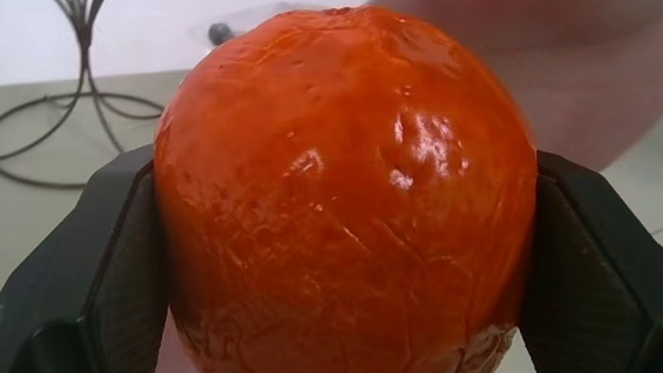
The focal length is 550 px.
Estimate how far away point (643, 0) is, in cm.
12.0
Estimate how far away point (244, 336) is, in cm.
7.3
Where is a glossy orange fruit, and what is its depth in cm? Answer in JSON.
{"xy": [345, 163], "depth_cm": 6.7}
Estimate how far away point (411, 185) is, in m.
0.07
